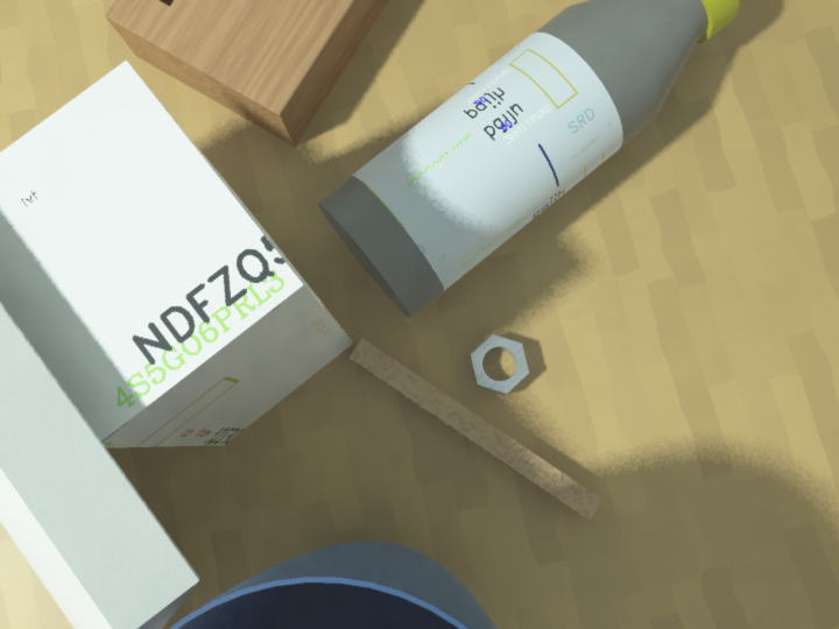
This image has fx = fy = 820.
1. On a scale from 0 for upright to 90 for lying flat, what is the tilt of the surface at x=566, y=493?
89 deg.
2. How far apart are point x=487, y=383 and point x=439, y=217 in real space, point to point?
6.7 cm.
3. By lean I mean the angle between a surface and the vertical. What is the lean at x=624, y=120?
33 deg.
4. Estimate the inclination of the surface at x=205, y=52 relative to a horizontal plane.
0 deg.
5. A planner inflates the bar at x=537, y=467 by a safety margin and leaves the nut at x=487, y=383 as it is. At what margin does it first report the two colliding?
0.9 cm.
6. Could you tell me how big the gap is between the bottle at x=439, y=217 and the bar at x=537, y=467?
1.6 cm.
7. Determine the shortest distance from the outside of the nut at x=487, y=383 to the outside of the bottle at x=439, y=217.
2.4 cm.
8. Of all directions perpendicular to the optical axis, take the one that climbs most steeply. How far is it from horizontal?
9 deg.
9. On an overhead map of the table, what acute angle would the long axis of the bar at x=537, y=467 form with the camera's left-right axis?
34 deg.
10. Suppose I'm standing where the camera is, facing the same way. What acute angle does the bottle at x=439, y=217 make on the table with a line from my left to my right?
39 deg.
